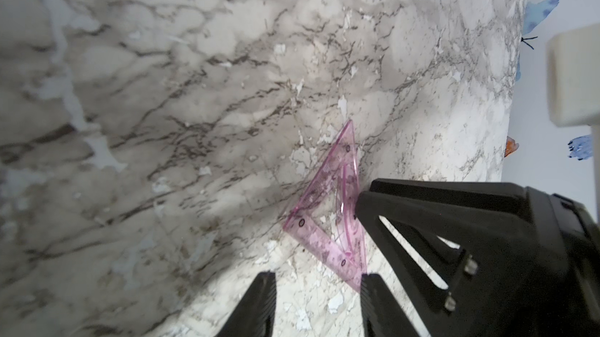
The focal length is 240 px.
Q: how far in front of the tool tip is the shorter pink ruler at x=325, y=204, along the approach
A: 4.9 cm
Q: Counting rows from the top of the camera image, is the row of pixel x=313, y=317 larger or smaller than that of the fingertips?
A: larger
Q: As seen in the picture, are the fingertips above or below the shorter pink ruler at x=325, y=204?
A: below
